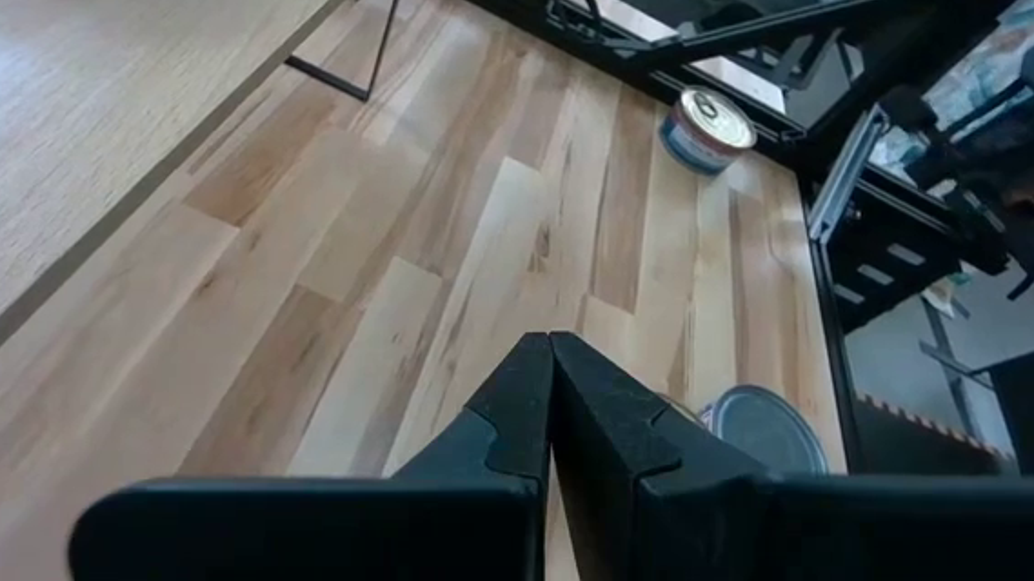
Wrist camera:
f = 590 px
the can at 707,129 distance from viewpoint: 56.5 cm.
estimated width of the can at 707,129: 7.8 cm.
